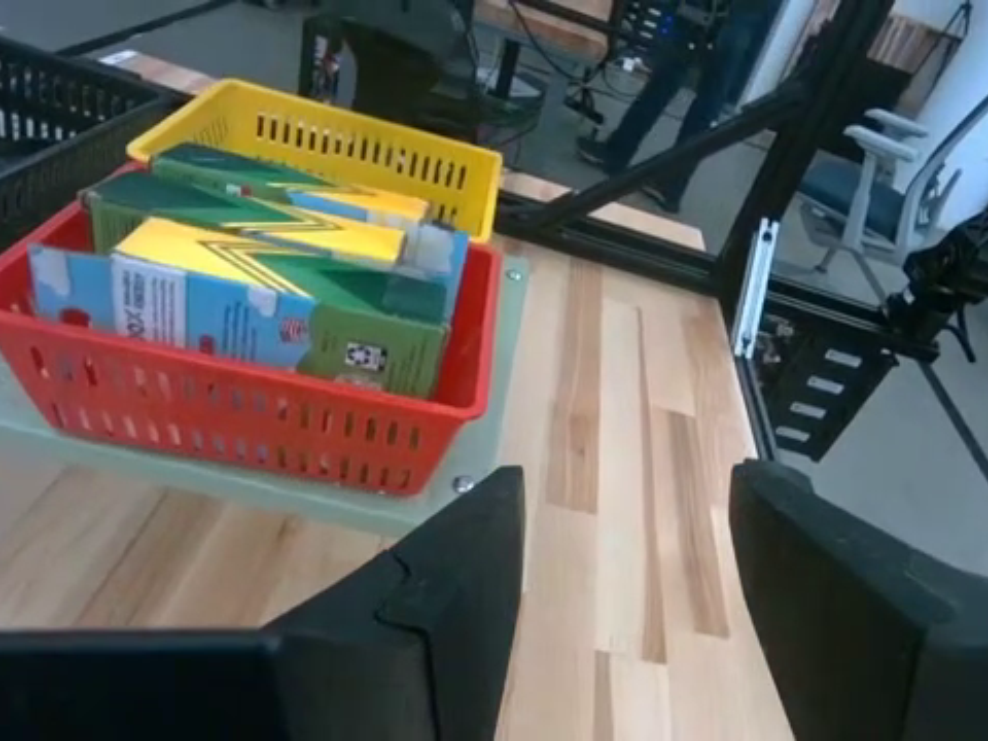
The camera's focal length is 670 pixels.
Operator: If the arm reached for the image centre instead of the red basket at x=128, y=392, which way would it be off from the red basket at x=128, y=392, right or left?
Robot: right
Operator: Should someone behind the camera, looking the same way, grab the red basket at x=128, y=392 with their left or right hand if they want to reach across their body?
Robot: right
